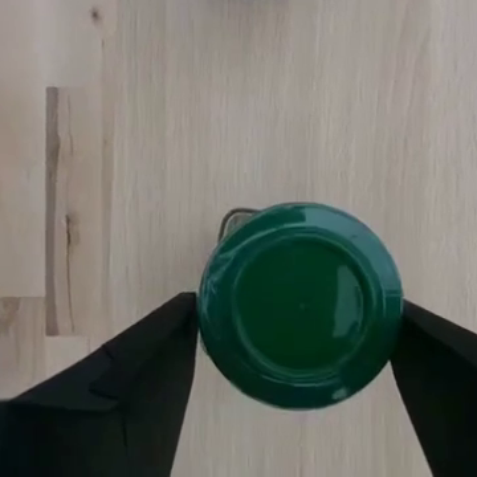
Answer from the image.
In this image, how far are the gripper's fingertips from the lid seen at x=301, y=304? approx 2.1 cm
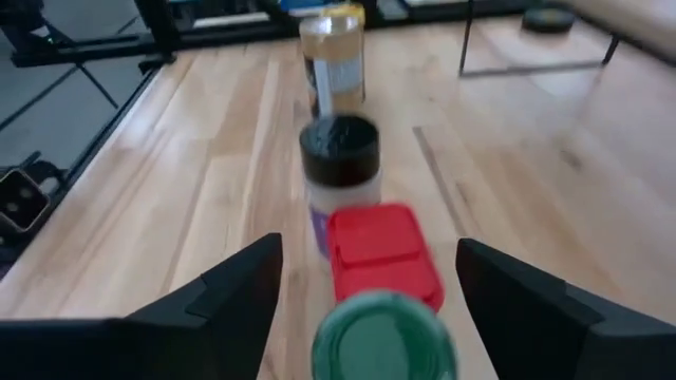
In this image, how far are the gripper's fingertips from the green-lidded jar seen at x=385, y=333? approx 2.7 cm
